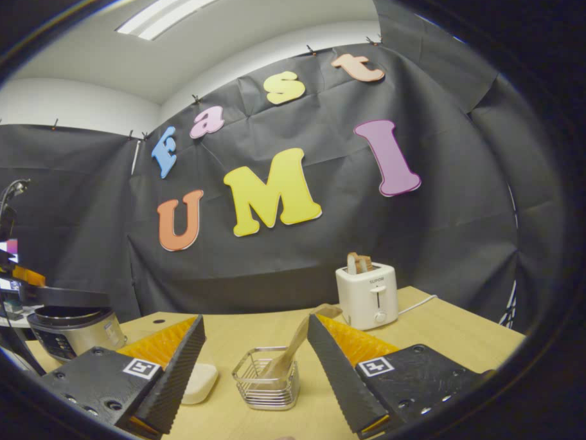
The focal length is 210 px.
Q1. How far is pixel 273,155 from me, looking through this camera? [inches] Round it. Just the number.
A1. 32

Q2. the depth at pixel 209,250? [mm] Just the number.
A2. 838

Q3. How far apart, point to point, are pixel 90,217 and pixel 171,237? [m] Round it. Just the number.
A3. 0.57

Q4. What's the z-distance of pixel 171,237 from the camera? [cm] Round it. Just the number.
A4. 92

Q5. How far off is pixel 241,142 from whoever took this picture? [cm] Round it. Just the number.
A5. 88

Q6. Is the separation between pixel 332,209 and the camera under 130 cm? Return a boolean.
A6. true

